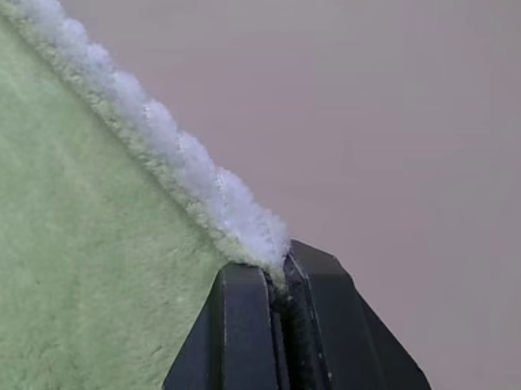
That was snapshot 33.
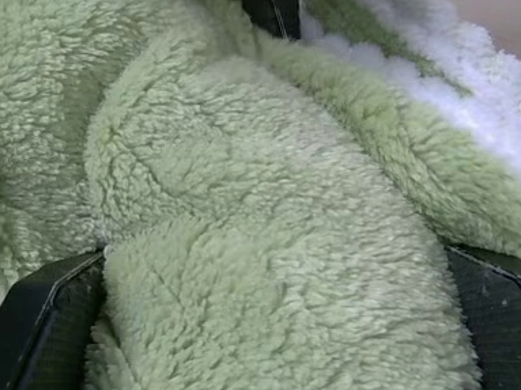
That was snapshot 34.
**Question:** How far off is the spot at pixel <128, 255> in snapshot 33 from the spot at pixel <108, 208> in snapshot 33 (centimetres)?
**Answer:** Approximately 1.3 cm

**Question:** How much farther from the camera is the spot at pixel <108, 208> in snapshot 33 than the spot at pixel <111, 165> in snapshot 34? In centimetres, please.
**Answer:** 3.2 cm

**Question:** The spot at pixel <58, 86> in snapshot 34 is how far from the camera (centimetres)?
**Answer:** Approximately 8.9 cm

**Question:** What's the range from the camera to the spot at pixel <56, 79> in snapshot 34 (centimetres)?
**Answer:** Approximately 8.9 cm

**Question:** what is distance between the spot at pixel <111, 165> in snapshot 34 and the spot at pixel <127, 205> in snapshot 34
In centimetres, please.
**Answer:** Approximately 0.7 cm

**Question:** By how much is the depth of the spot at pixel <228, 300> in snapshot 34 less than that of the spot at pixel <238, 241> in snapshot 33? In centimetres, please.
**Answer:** 2.2 cm

